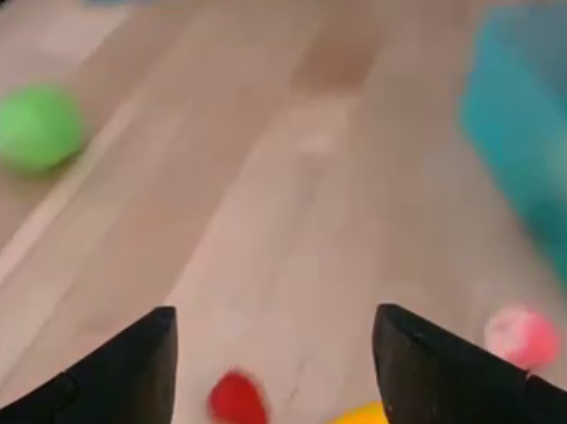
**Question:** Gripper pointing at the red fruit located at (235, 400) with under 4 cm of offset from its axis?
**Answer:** No

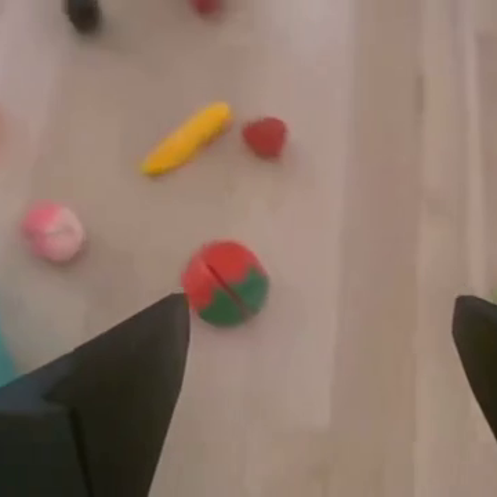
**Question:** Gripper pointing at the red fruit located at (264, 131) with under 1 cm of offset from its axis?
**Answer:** No

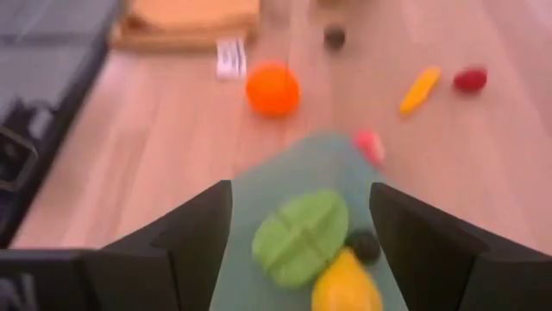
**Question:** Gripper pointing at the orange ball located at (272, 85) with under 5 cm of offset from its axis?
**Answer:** Yes

